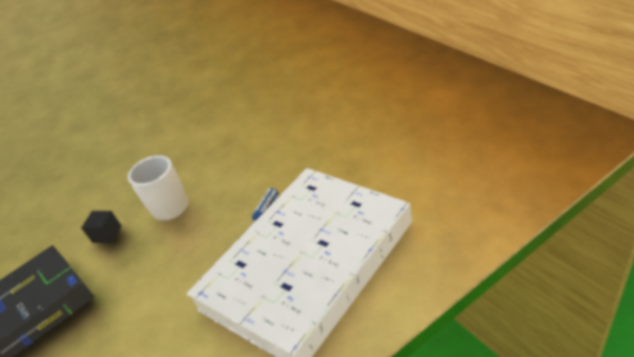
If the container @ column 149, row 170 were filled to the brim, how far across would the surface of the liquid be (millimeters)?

52 mm

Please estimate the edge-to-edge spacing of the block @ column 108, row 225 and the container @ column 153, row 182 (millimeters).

41 mm

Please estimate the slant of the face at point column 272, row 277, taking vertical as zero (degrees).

90 deg

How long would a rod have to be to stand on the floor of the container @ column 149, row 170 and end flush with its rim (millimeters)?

64 mm

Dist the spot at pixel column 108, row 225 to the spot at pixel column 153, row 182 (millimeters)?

96 mm

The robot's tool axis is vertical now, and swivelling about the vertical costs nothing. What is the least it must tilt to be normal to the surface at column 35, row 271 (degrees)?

0 deg

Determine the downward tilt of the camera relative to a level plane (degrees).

40 deg

